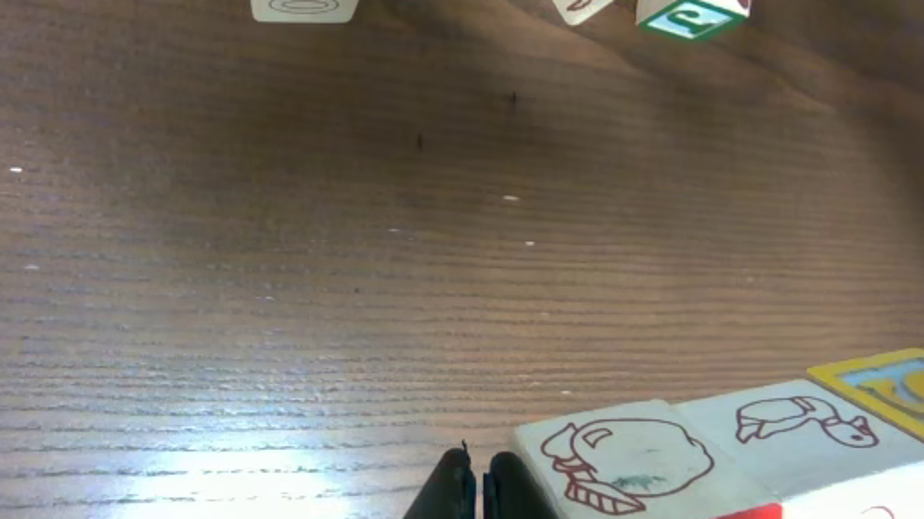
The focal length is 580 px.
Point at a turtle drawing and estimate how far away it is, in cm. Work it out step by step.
Position in the image: (631, 461)
Endpoints: (559, 472), (711, 457)
Size in pixels = √((711 − 559)² + (472 − 457)²) = 153 px
Actual size ≈ 2.3 cm
Depth = focal length × actual size / size in pixels = 580 × 2.3 / 153 = 8.7 cm
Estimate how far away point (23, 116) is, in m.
0.154
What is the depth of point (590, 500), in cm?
7.7
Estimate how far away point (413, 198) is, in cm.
19.4
